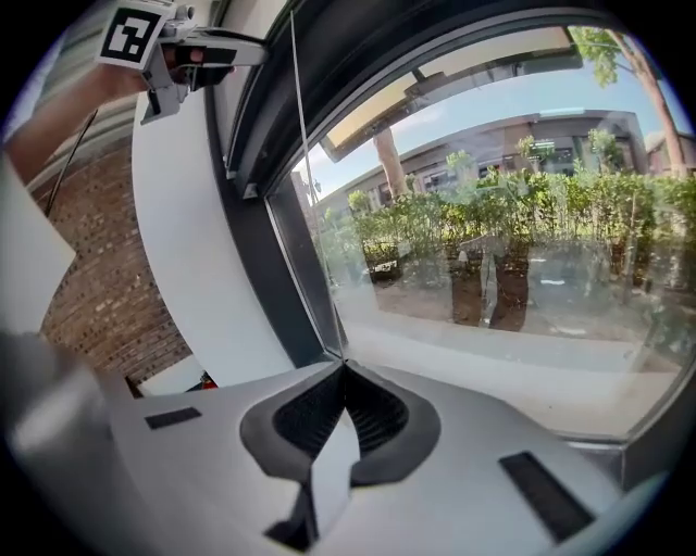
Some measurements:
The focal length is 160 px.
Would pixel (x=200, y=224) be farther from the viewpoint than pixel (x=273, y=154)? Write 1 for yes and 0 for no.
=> 1
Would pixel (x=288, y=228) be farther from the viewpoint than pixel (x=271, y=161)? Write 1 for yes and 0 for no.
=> 1
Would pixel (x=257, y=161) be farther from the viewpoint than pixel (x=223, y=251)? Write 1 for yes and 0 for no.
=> 0
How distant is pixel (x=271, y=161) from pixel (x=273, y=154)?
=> That's roughly 1.0 inches.
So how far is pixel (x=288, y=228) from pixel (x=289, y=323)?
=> It comes to 11.5 inches.
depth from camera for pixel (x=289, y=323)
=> About 19.7 inches.
